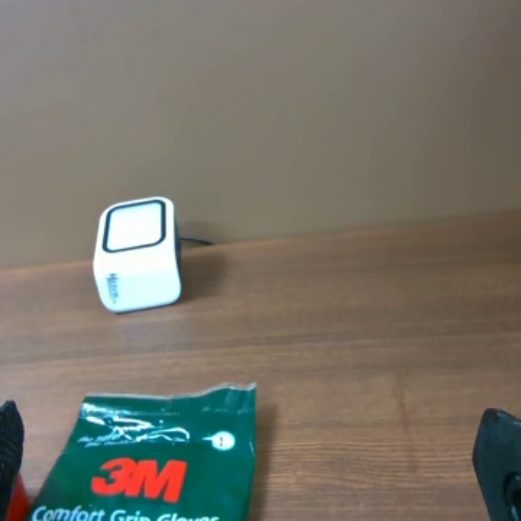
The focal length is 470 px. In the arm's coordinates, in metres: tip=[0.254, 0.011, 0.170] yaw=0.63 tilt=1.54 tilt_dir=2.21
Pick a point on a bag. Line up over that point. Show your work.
Bag: at (155, 463)
Spot straight below the gripper: below the image
Error right in the image ≈ -0.087 m
Error up in the image ≈ 0.142 m
Image right, in the arm's axes = (cos(yaw), sin(yaw)) = (cos(0.63), sin(0.63)) = (0.808, 0.589)
Image up, in the arm's axes = (-sin(yaw), cos(yaw)) = (-0.589, 0.808)
Move = error right × image right + error up × image up = -0.087 × (0.808, 0.589) + 0.142 × (-0.589, 0.808) = (-0.154, 0.063) m
Target = tip + move = (0.254, 0.011) + (-0.154, 0.063) = (0.100, 0.074) m
Length of the move = √((-0.154)² + 0.063²) = 0.166 m
Lined up before the move (within 0.02 m)? 0.166 ≥ 0.02, so no
